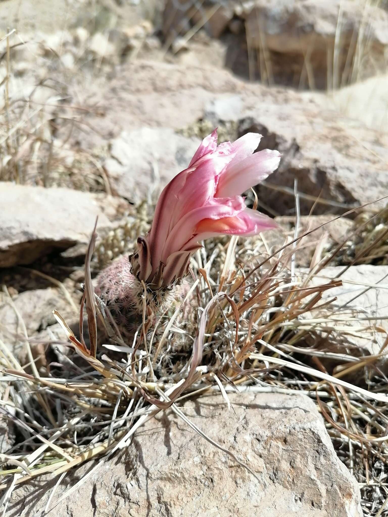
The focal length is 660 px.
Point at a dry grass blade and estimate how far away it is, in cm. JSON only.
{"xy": [90, 294], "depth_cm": 24.8}
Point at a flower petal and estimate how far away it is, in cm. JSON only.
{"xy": [233, 226], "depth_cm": 23.7}
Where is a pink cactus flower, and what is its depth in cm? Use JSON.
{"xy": [203, 207], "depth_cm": 24.0}
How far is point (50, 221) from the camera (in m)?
0.37
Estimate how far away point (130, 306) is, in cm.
28.9
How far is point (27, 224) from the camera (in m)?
0.36
